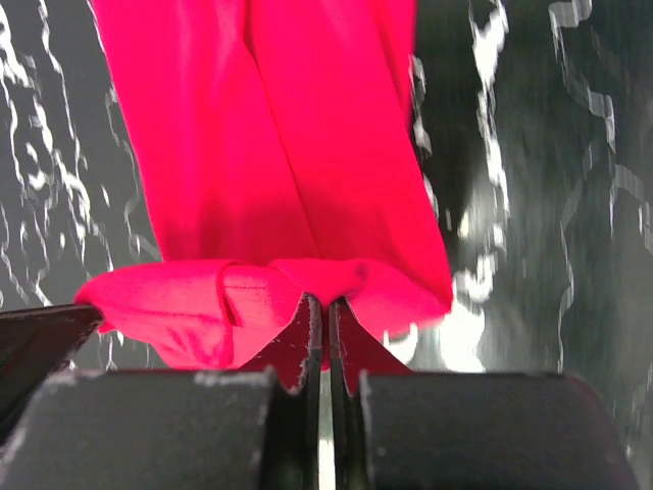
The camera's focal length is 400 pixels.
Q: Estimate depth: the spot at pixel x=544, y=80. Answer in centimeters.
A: 20.1 centimeters.
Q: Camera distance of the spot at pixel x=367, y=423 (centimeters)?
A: 3.3 centimeters.
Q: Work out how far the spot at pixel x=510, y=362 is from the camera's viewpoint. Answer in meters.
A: 0.240 meters.
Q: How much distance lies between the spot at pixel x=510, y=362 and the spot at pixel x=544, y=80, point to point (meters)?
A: 0.159 meters.
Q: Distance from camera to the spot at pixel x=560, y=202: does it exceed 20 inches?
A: Nope.
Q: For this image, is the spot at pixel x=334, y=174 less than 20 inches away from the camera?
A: Yep.
